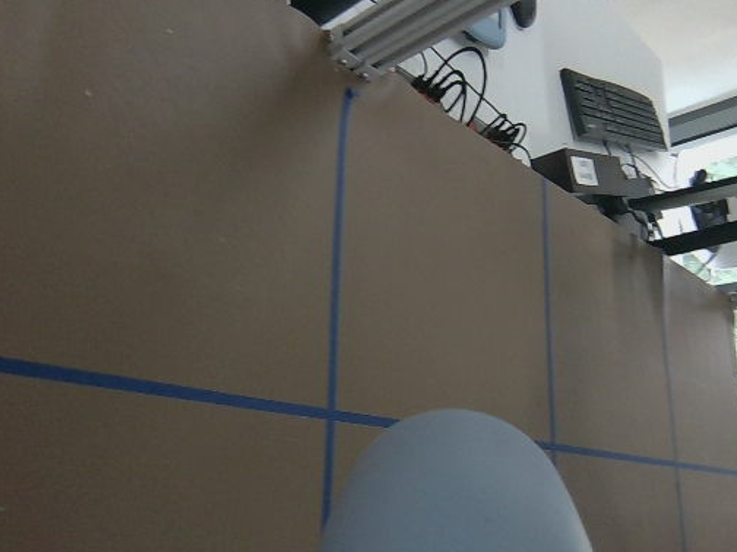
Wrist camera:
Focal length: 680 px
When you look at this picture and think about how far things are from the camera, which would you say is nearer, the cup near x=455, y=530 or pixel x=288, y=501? Should be the cup near x=455, y=530.
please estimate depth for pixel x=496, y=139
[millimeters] Around 1051 millimeters.
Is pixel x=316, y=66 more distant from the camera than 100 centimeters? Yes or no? No.
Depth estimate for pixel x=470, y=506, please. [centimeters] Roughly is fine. Maybe 13 centimeters.
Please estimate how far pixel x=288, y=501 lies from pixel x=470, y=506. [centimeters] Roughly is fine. About 50 centimeters.
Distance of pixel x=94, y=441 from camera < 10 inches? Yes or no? No.
